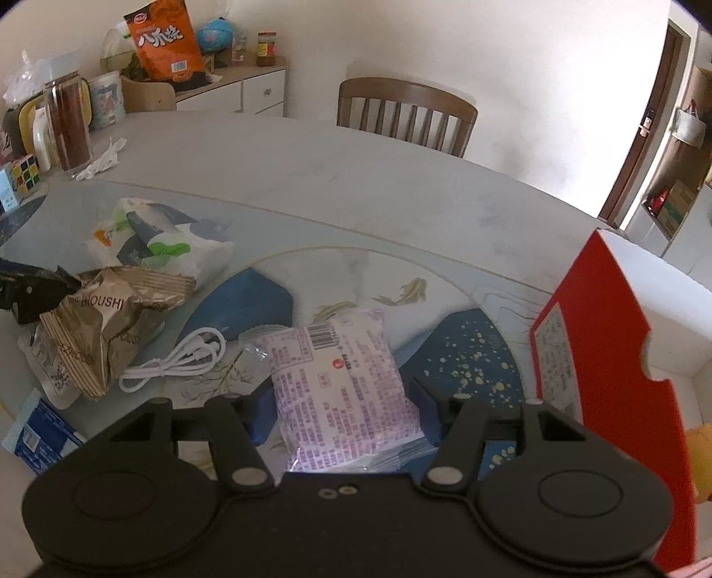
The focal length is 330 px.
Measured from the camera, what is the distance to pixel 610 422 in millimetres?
122

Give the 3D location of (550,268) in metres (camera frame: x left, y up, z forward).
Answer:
(-0.227, 0.040, 0.322)

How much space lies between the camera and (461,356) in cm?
22.6

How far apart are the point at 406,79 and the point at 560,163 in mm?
632

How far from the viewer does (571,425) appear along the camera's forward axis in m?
0.066

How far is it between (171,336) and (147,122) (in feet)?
1.918

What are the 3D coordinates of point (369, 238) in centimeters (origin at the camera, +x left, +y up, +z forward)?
(-1.9, 6.2, 30.7)

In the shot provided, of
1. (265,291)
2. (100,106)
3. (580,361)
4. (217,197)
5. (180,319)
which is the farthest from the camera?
(100,106)

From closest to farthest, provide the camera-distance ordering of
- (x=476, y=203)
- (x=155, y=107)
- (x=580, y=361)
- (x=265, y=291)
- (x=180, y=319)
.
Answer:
(x=580, y=361) < (x=180, y=319) < (x=265, y=291) < (x=476, y=203) < (x=155, y=107)

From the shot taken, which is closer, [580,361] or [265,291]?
[580,361]

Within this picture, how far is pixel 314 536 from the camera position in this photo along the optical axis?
0.042 meters

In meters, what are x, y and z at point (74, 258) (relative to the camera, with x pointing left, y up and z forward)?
(0.273, 0.044, 0.242)

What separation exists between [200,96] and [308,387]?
2.733 feet

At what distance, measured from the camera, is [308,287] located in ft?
0.831

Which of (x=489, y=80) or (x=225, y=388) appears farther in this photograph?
(x=489, y=80)

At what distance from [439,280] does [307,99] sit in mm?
1120

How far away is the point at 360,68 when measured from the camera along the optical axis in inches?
37.25

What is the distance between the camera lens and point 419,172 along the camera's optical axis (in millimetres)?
430

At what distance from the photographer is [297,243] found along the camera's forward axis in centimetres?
28.8

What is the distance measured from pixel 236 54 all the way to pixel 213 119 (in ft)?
2.454

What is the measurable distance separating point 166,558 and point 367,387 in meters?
0.103

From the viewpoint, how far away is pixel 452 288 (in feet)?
0.900
